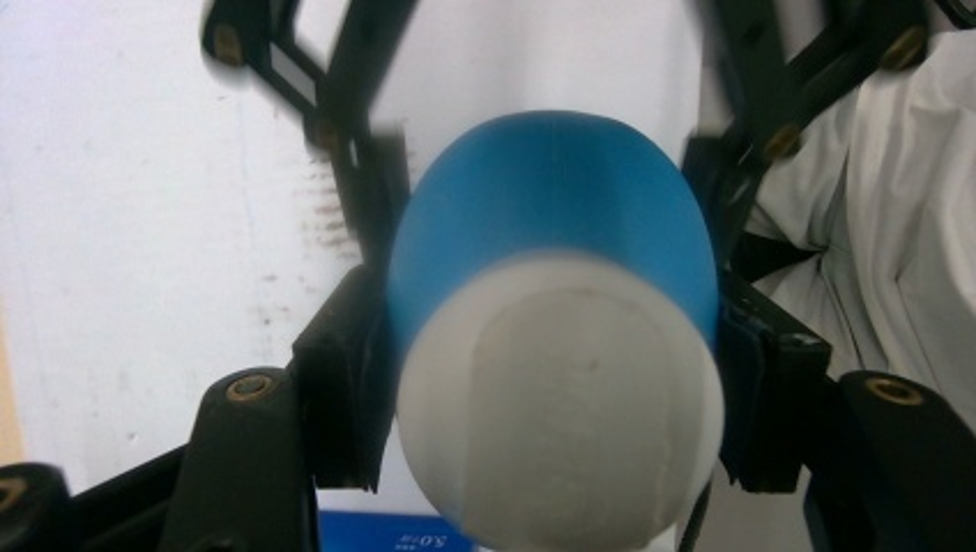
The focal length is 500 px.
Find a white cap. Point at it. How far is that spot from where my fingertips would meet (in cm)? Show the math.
Where the fingertips would meet: pixel (531, 309), depth ≈ 11.4 cm
White cap: pixel (560, 401), depth ≈ 6.3 cm
Forward = object depth − fingertip depth = 6.3 − 11.4 = -5.1 cm
Right of the fingertips ≈ 0.0 cm
Down from the fingertips ≈ 0.8 cm
Straight-line distance = √(forward² + right² + down²) = √((-5.1)² + 0.0² + 0.8²) = 5.2 cm
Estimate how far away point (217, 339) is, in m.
0.36
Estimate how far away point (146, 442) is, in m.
0.38
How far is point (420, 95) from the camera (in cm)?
32.4
